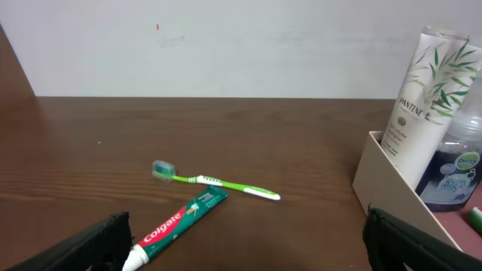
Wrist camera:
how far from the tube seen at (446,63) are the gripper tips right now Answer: 230 millimeters
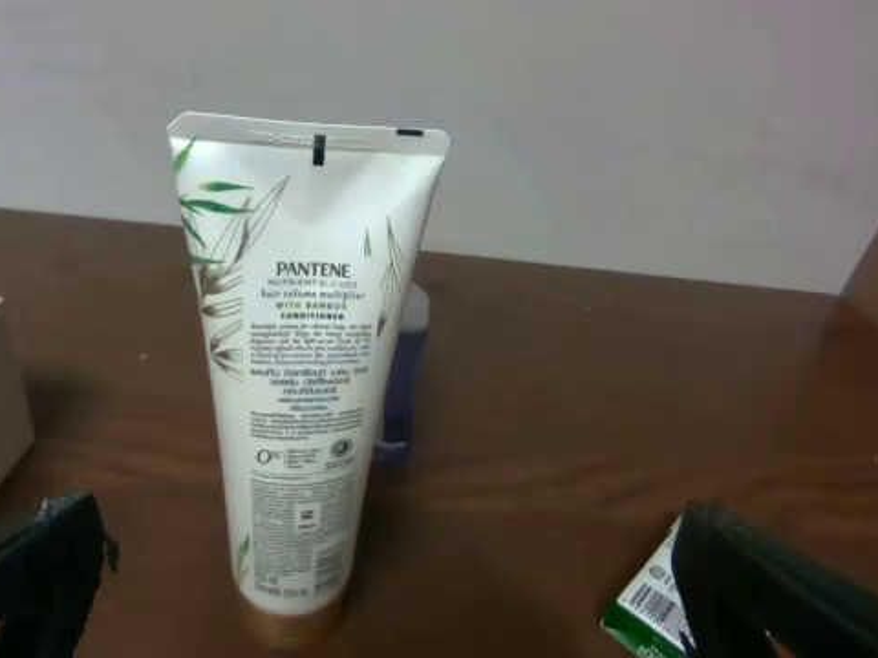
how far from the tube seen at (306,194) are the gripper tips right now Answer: 102 millimeters
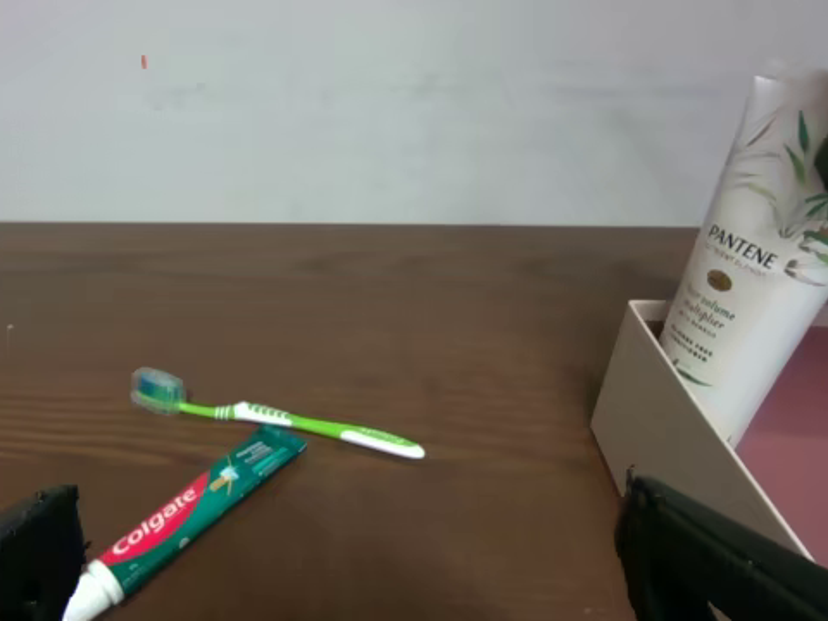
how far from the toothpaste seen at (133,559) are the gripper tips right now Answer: 199 millimeters
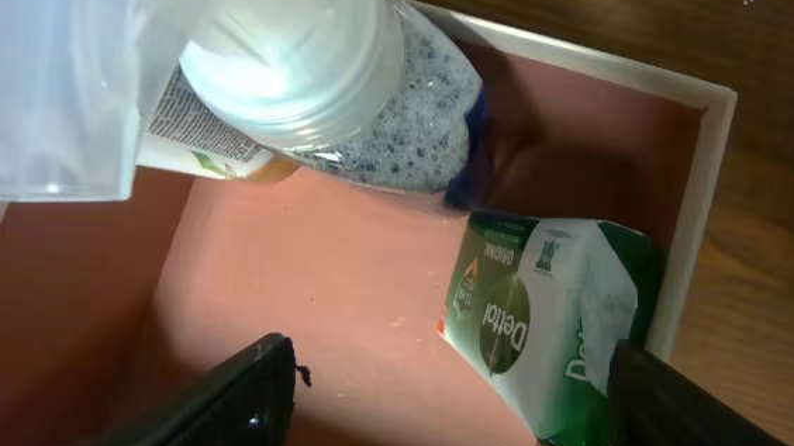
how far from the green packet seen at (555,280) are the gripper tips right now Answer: 38 millimeters
